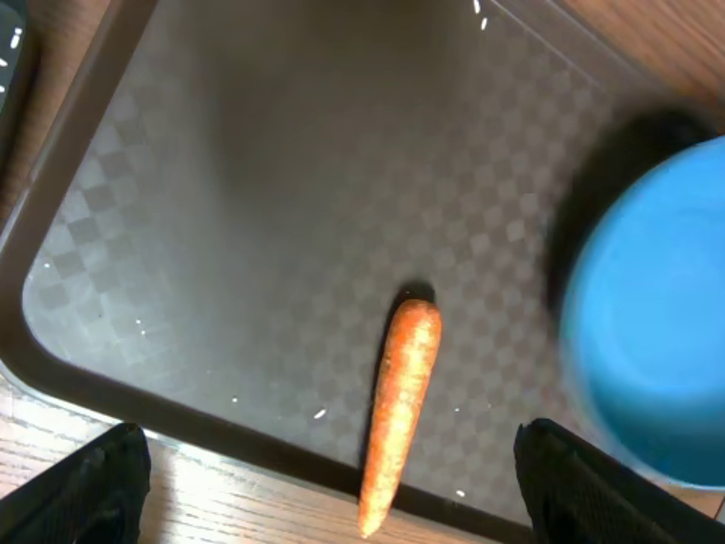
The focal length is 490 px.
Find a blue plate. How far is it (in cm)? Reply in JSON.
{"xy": [687, 327], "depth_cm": 32.0}
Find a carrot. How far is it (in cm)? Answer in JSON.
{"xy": [402, 375], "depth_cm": 26.8}
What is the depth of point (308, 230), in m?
0.262
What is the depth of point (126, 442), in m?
0.086
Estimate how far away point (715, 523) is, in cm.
5.8
